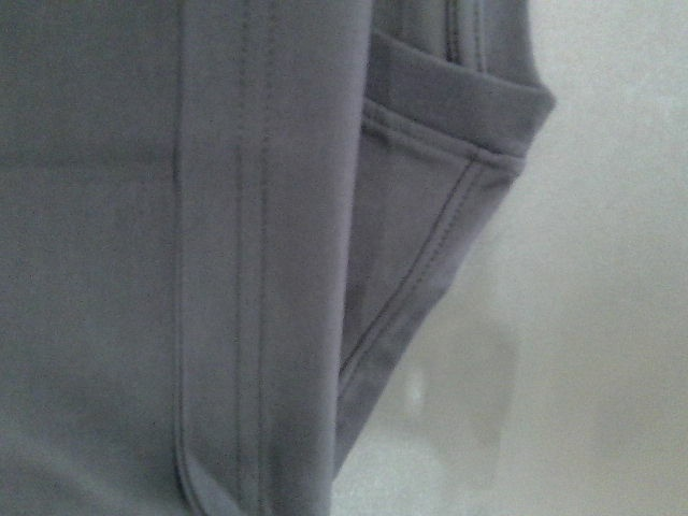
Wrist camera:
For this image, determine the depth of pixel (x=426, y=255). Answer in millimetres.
Looks like 138 millimetres.

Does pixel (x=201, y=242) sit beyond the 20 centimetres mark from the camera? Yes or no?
No.

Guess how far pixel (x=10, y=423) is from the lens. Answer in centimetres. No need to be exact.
That's 12 centimetres.

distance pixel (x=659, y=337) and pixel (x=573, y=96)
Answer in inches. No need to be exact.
I get 3 inches.

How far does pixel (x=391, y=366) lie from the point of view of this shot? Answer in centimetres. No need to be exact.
Approximately 14 centimetres.

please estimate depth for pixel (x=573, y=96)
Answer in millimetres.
I'd say 140 millimetres.

